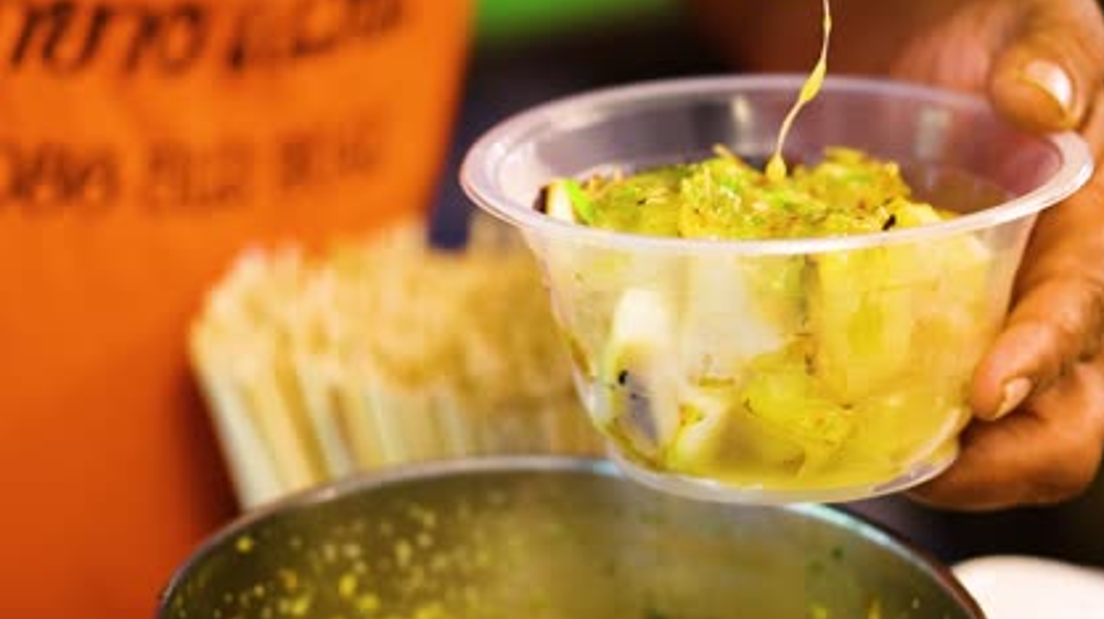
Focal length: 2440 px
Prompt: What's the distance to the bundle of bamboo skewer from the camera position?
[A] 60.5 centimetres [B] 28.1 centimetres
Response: [A] 60.5 centimetres

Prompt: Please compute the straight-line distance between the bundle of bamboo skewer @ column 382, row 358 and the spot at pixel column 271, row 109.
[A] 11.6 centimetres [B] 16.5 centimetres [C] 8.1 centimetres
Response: [C] 8.1 centimetres

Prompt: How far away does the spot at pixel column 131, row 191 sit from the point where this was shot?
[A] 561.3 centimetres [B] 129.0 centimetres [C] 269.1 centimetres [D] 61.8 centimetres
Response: [D] 61.8 centimetres

